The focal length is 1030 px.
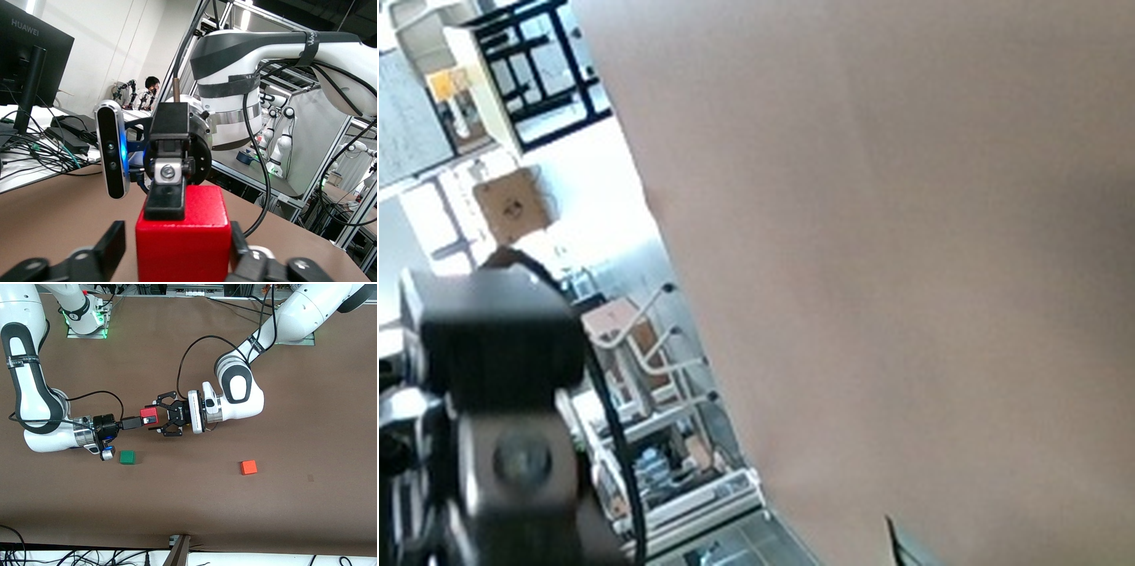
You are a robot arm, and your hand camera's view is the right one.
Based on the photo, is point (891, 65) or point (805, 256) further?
point (805, 256)

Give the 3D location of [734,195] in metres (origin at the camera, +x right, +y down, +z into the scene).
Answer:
(-0.025, -0.086, 1.039)

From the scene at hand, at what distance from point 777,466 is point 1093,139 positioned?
97.3cm

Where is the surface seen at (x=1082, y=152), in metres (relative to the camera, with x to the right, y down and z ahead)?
(0.143, -0.057, 0.488)

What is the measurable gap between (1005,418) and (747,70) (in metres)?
0.354

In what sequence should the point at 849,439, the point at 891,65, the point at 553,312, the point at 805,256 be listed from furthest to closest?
the point at 849,439 → the point at 805,256 → the point at 891,65 → the point at 553,312

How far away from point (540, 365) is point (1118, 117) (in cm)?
35.8

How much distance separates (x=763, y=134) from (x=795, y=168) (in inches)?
2.12

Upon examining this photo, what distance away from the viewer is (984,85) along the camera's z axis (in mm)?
542

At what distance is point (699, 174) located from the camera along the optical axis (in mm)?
1126

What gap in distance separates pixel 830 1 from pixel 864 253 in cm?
19.8

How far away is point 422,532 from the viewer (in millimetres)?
171

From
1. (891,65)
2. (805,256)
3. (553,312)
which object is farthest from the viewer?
(805,256)

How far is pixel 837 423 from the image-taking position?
1.032 meters

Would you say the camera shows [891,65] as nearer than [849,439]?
Yes

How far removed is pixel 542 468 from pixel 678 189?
1106 mm

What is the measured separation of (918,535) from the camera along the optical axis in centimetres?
94.2

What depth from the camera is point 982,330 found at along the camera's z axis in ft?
2.157

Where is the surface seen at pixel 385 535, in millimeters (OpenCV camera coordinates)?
(-89, 61, 236)

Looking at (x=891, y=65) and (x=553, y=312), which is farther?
(x=891, y=65)

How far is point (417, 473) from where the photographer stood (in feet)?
0.577

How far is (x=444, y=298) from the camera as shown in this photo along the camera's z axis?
6.39 inches

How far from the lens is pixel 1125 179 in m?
0.468
